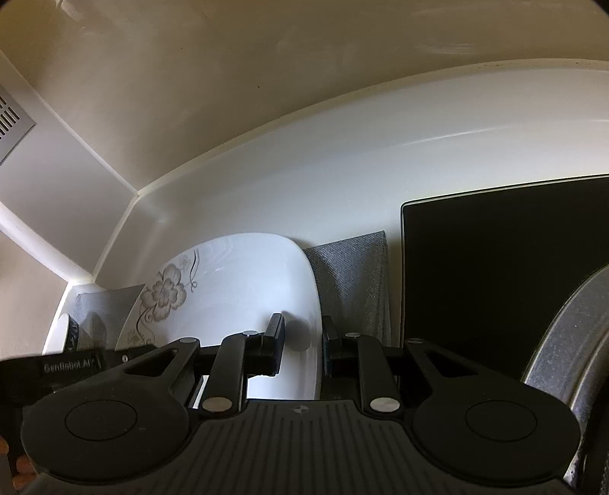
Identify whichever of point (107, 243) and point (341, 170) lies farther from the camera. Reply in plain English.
Point (107, 243), it's more distant.
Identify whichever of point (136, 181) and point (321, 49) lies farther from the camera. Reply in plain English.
Point (136, 181), it's more distant.
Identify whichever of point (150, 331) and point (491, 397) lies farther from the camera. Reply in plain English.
Point (150, 331), it's more distant.
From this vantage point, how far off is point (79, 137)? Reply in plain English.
It's roughly 11.0 in from the lens.
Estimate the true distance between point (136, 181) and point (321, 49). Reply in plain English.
roughly 12.6 in
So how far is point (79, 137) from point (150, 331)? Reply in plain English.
That's roughly 12.2 in.
